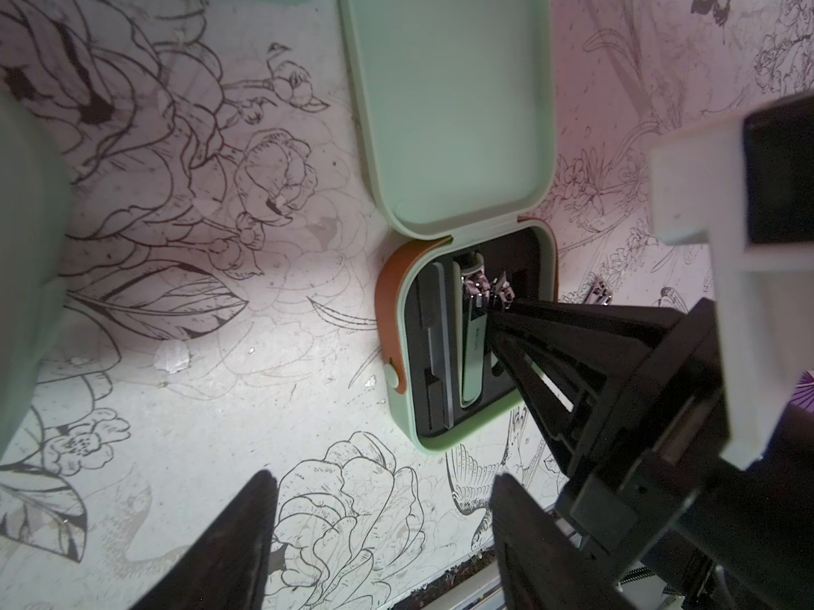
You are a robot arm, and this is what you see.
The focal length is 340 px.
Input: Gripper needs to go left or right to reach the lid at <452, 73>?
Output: right
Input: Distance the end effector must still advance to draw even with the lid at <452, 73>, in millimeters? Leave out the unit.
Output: 114
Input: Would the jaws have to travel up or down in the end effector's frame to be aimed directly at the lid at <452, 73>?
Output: up
